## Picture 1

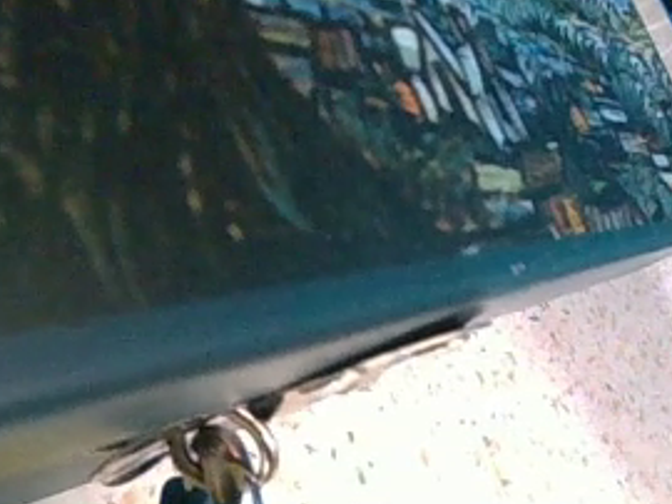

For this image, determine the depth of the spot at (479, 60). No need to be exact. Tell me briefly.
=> Approximately 84 mm.
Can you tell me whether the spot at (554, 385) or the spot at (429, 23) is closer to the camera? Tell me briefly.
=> The spot at (429, 23) is closer to the camera.
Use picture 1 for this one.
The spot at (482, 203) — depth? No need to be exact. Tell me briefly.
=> That's 74 mm.
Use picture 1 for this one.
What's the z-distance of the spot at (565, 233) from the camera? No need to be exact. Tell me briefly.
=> Looks like 84 mm.
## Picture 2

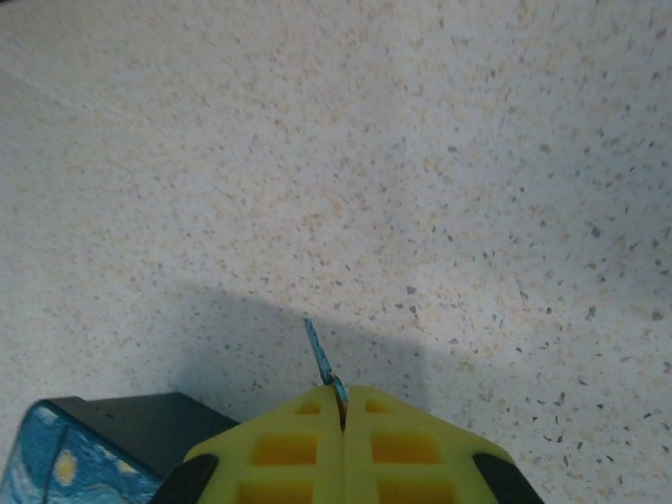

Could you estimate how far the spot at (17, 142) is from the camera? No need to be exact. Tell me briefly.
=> Approximately 400 mm.
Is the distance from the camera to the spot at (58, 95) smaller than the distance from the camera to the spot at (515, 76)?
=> Nope
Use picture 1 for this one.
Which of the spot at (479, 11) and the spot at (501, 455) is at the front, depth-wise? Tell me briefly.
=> I'd say the spot at (479, 11).
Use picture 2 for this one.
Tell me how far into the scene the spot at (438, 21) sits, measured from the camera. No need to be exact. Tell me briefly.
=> That's 214 mm.
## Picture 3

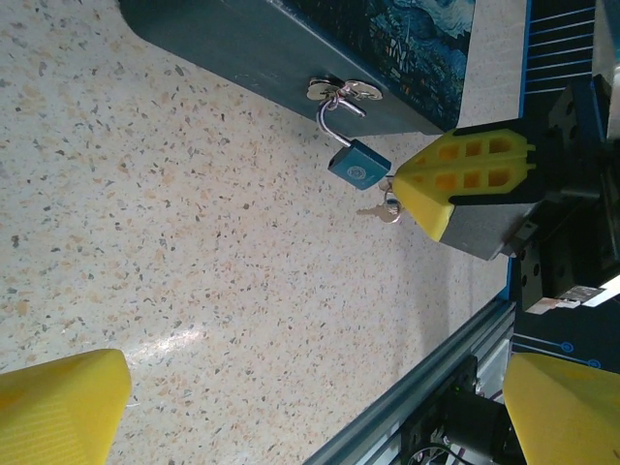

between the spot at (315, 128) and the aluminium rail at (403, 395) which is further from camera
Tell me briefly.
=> The aluminium rail at (403, 395) is further.
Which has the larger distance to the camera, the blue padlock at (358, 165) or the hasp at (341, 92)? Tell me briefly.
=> The blue padlock is further.
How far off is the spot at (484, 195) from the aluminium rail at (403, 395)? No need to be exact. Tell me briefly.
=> About 285 mm, straight-line.
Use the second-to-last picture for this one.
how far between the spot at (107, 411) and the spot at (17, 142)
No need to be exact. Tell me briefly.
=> That's roughly 352 mm.
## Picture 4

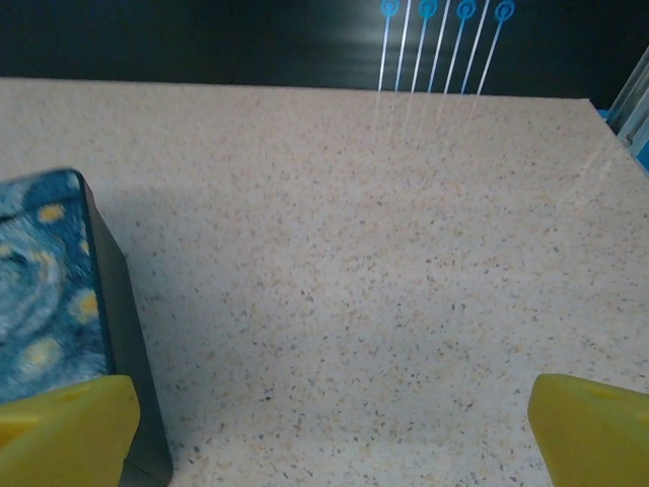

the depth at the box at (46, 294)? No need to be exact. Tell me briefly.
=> I'd estimate 172 mm.
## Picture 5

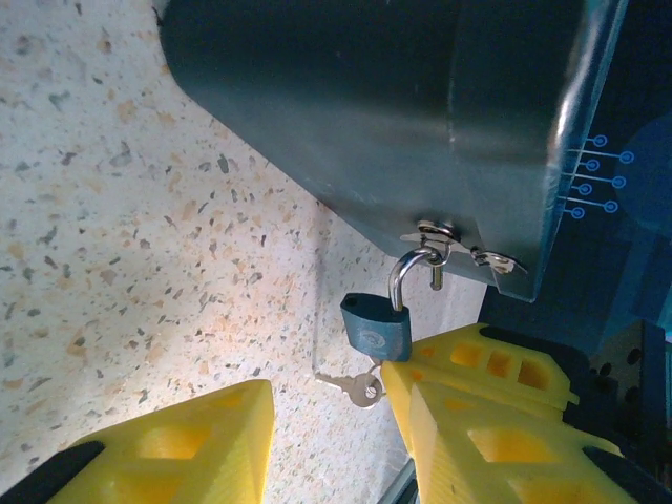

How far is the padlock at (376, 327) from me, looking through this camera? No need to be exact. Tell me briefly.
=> It's 144 mm away.
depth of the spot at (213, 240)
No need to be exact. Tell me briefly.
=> I'd say 107 mm.
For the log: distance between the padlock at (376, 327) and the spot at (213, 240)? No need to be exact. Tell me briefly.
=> About 66 mm apart.
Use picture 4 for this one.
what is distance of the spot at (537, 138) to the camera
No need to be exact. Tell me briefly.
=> Estimated at 390 mm.
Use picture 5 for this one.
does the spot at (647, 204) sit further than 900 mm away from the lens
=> Nope
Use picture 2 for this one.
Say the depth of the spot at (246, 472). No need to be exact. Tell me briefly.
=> It's roughly 59 mm from the lens.
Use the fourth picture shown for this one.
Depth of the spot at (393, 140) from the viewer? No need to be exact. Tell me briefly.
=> That's 383 mm.
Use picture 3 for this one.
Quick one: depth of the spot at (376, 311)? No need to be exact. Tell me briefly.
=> The spot at (376, 311) sits about 324 mm away.
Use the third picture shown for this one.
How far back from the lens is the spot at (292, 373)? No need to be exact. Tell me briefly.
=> Depth: 250 mm.
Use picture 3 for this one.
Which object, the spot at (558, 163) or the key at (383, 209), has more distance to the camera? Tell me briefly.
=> The key at (383, 209) is the more distant one.
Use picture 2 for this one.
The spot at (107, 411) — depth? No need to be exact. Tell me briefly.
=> Approximately 184 mm.
